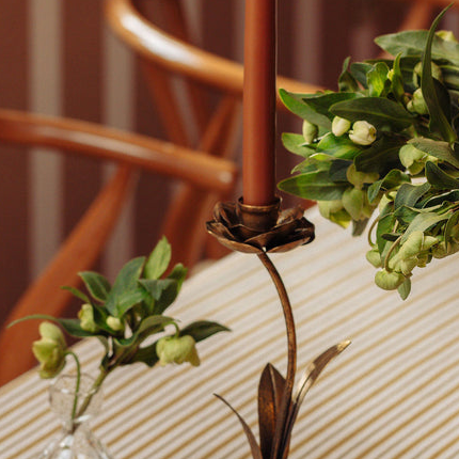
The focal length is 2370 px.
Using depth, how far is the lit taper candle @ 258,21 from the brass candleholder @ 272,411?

~28 cm.

